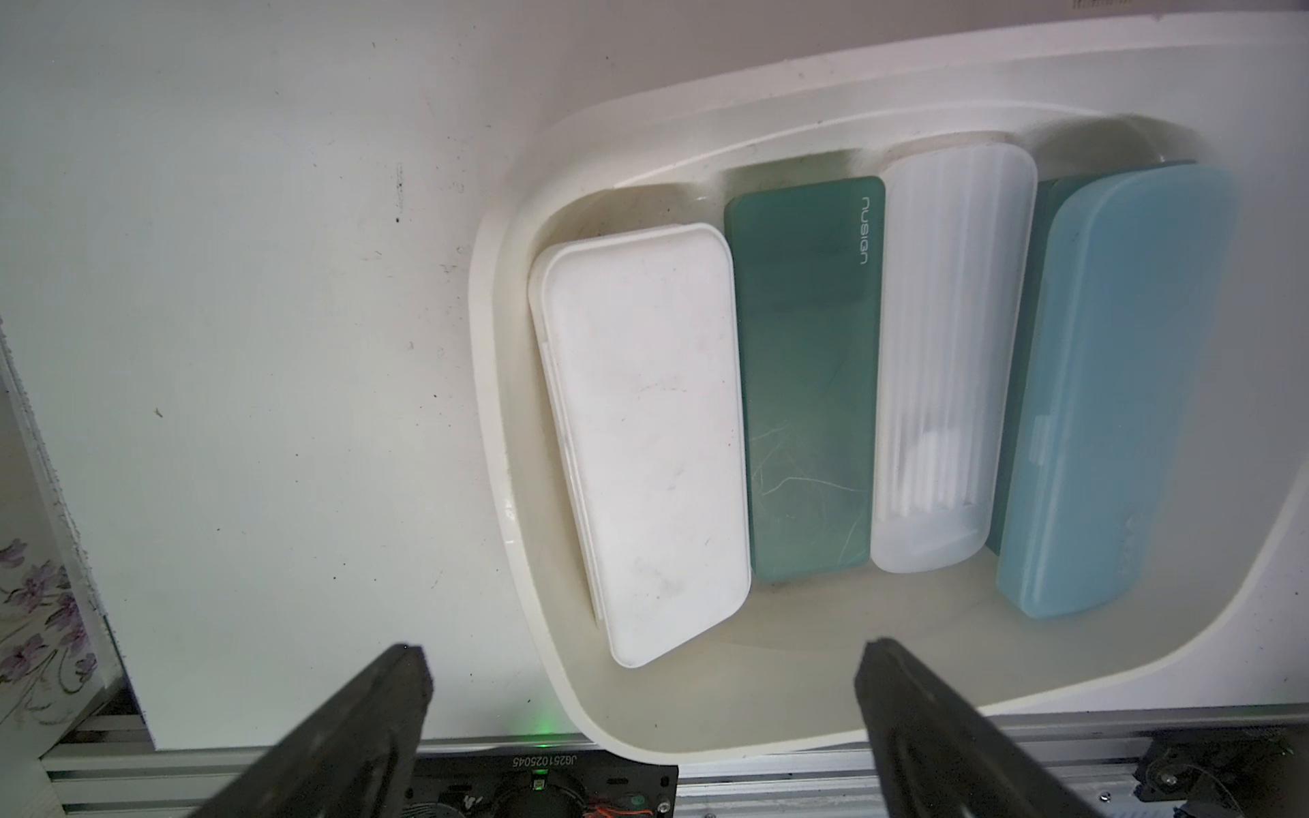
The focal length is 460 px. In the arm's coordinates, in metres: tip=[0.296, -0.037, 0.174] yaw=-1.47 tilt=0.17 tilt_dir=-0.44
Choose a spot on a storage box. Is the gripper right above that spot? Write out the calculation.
Storage box: pixel (489, 397)
Going straight down, the gripper lands at: (626, 440)
Offset right in the image ~ -0.049 m
Offset up in the image ~ 0.029 m
Image right, in the arm's axes = (cos(yaw), sin(yaw)) = (cos(-1.47), sin(-1.47)) = (0.101, -0.995)
Image up, in the arm's axes = (-sin(yaw), cos(yaw)) = (0.995, 0.101)
Move = offset right * image right + offset up * image up = -0.049 * (0.101, -0.995) + 0.029 * (0.995, 0.101) = (0.024, 0.052) m
Target = tip + move = (0.296, -0.037) + (0.024, 0.052) = (0.320, 0.015) m
Length of the move = sqrt(0.024**2 + 0.052**2) = 0.057 m
Lined up (within 0.02 m)? 0.057 >= 0.02, so no
